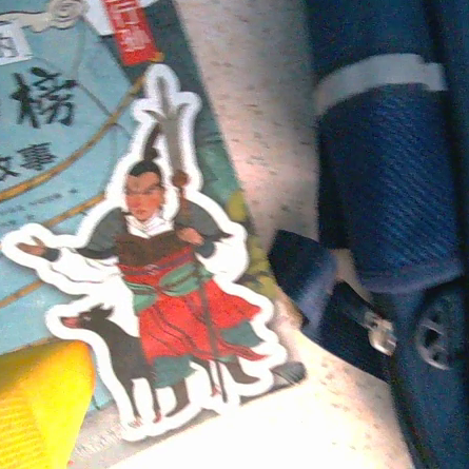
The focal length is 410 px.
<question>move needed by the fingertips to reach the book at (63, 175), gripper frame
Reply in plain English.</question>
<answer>The hand-frame displacement from the fingertips to the book at (63, 175) is 8.5 centimetres to the left, 1.7 centimetres up and 7.3 centimetres forward.</answer>
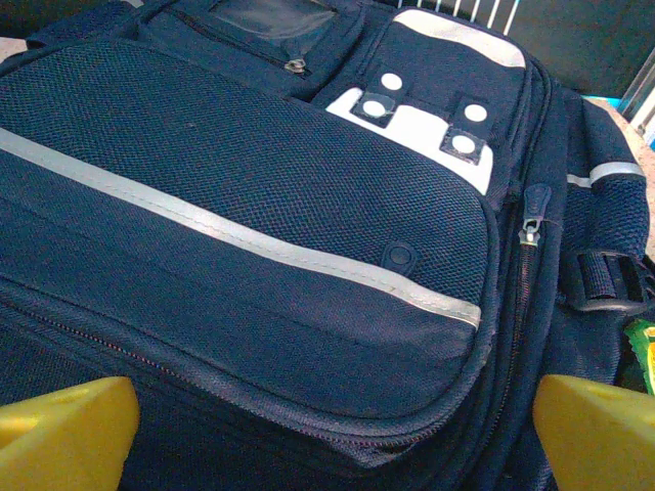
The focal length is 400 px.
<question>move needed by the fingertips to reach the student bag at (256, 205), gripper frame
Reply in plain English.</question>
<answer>The hand-frame displacement from the fingertips to the student bag at (256, 205) is 3.1 centimetres to the left, 1.7 centimetres up and 8.3 centimetres forward.</answer>
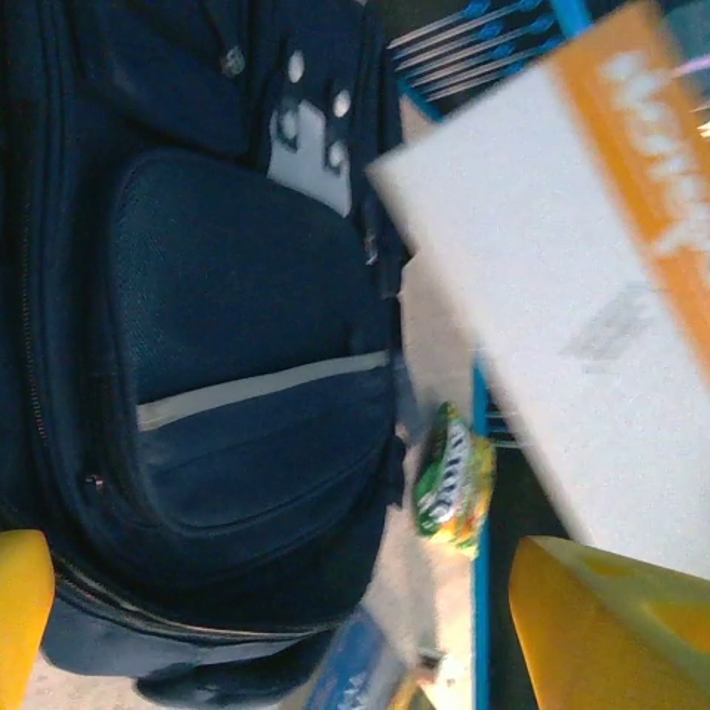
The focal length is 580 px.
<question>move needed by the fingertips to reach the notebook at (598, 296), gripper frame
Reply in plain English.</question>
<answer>The hand-frame displacement from the fingertips to the notebook at (598, 296) is 9.6 centimetres to the right, 1.0 centimetres up and 9.7 centimetres forward.</answer>
